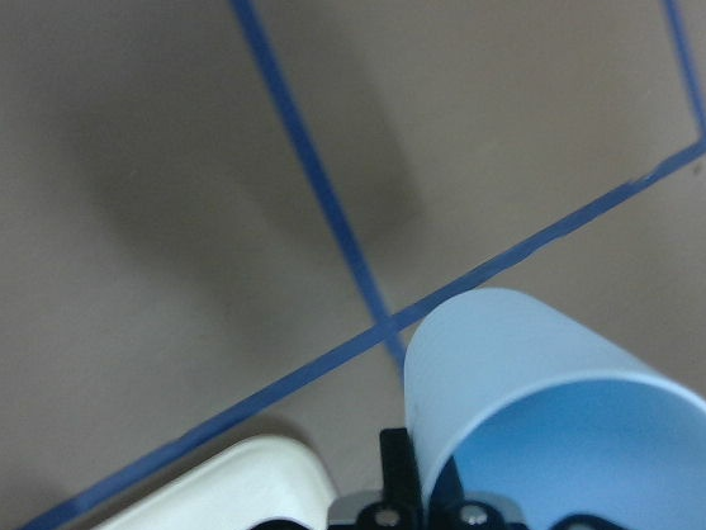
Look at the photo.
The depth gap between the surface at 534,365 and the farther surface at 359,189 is 18 centimetres.
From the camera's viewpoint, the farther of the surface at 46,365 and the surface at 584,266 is the surface at 584,266.
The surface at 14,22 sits 26 centimetres from the camera.
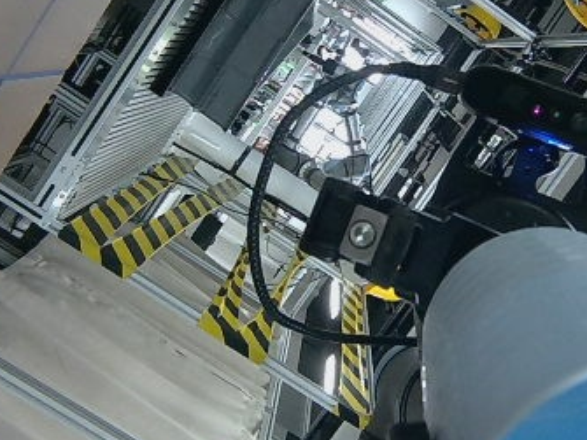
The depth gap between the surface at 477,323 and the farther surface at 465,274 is 3 centimetres.
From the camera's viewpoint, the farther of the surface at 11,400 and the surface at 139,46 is the surface at 11,400.
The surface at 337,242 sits 27 centimetres from the camera.
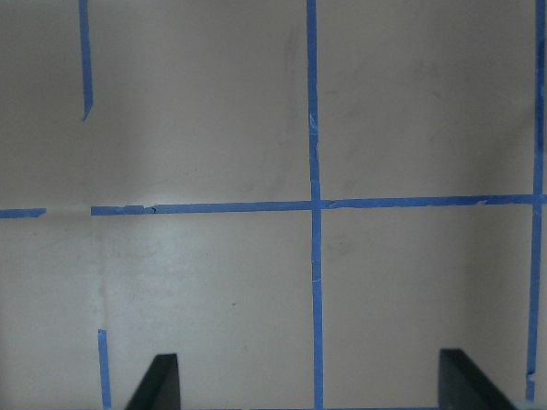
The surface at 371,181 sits 46 centimetres from the camera.
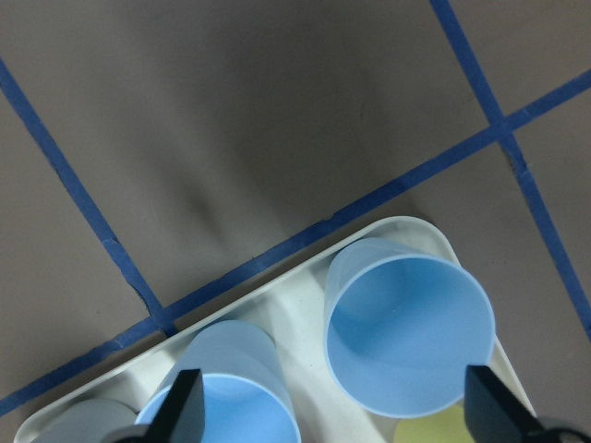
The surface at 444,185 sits 27 centimetres from the camera.
